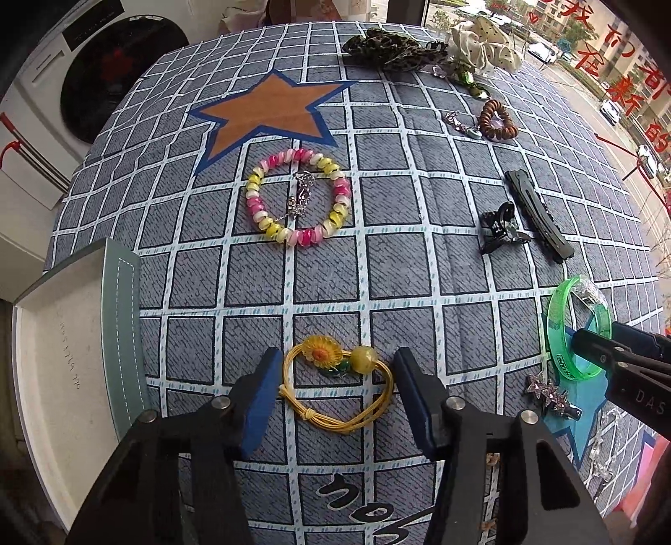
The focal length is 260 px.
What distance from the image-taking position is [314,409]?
119 millimetres

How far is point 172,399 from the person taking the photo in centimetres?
11.8

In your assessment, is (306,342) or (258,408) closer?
(258,408)

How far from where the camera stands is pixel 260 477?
10.7cm

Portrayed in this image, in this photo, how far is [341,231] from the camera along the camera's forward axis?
0.15 metres

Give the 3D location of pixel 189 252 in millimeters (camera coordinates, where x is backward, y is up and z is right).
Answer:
(-142, 22, -93)

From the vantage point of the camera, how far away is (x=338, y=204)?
14.3cm

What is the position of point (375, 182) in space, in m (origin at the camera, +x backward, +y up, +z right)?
(-0.156, 0.067, 0.024)

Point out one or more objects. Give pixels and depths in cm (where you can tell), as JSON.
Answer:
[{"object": "white tray", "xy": [63, 356]}, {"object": "checked tablecloth", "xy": [377, 273], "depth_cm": 13.8}, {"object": "yellow sunflower hair tie", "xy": [337, 384]}]

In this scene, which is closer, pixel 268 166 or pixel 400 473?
pixel 400 473

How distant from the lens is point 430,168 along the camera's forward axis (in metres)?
0.16

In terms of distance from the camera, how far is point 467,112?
18.4 cm

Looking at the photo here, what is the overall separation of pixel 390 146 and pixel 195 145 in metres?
0.16

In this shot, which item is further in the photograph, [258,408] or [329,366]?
[329,366]

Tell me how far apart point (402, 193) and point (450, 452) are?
14.1 cm

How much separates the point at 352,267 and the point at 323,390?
6.6 cm

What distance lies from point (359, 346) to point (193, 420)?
83 millimetres

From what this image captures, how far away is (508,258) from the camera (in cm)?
14.2
